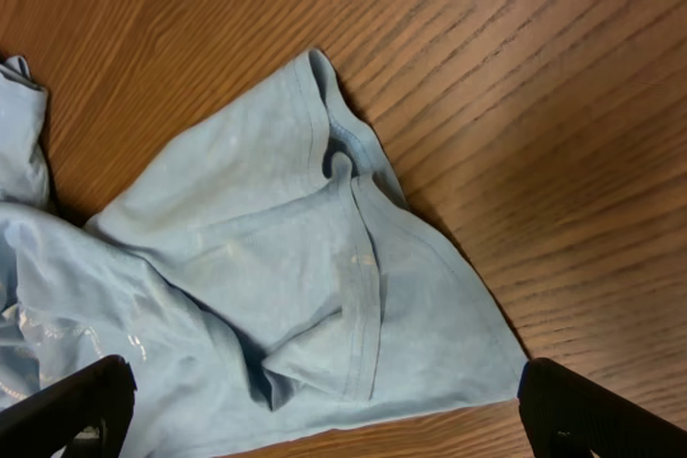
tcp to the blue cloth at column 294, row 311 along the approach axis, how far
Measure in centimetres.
Only counting the approach direction, the blue cloth at column 294, row 311 is forward of the fingertip plane by 13.1 cm.
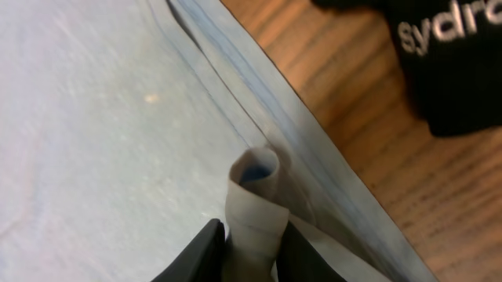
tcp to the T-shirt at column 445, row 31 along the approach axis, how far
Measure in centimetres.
Only counting the approach direction, the T-shirt at column 445, row 31 is forward of the fingertip plane by 0.8 cm.
